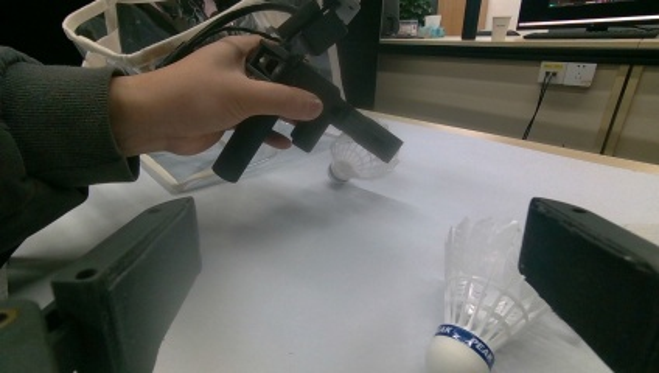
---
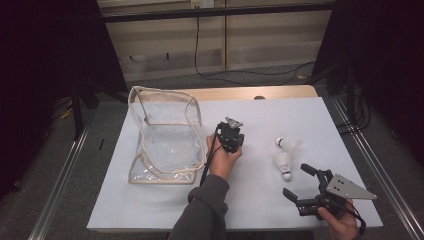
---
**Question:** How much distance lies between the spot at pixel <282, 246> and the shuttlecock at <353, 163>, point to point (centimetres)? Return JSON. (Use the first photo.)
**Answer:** {"answer_cm": 10.7}

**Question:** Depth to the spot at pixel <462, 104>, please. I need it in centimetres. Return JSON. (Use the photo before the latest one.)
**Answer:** {"answer_cm": 149.9}

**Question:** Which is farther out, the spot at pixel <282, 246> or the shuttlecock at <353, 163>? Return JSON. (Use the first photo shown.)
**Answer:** {"answer": "shuttlecock at <353, 163>"}

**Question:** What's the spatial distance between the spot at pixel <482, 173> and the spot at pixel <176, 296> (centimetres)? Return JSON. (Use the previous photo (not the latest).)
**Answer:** {"answer_cm": 34.9}

